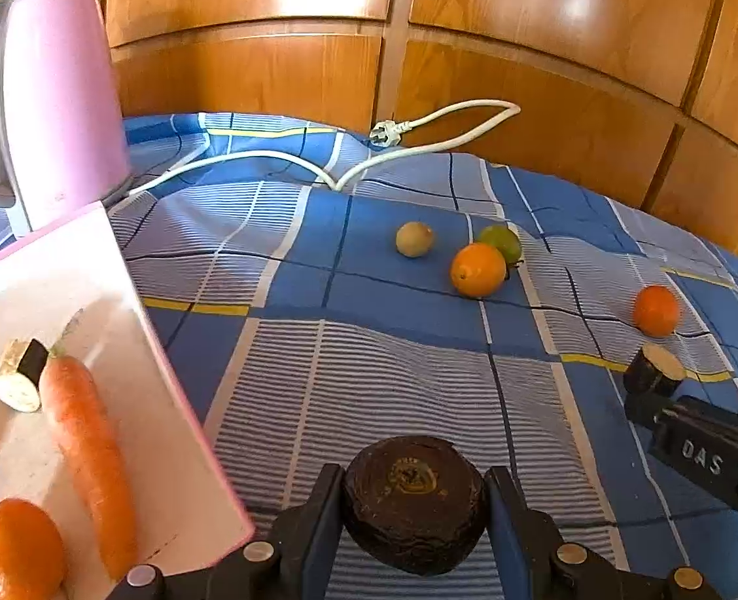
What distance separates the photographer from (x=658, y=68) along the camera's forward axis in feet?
1.152

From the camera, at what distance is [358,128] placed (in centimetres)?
45.5

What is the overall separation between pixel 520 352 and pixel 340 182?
19.4 centimetres

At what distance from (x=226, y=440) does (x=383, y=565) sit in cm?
8.1

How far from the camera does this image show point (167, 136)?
428mm

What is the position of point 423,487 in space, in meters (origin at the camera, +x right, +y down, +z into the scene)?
(0.014, 0.050, 0.098)

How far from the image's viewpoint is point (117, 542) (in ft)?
0.327

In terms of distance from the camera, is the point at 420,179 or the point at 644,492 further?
the point at 420,179

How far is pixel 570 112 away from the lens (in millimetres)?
414

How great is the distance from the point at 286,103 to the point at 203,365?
368mm

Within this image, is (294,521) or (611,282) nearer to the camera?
(294,521)

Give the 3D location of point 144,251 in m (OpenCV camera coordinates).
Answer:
(-0.164, -0.041, 0.261)

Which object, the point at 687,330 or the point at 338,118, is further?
the point at 338,118

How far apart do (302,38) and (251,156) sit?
0.503ft

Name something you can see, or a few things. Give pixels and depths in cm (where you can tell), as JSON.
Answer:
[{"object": "pink tray", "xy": [162, 368], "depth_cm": 14.1}, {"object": "orange fruit", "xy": [22, 553]}, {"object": "eggplant slice", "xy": [19, 376]}, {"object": "checked cloth", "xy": [418, 338], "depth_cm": 21.5}, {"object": "carrot", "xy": [89, 456], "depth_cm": 11.3}]

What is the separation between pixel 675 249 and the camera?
1.258 ft

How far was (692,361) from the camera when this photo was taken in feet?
0.739

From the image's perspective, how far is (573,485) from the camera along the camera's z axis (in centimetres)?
14.7
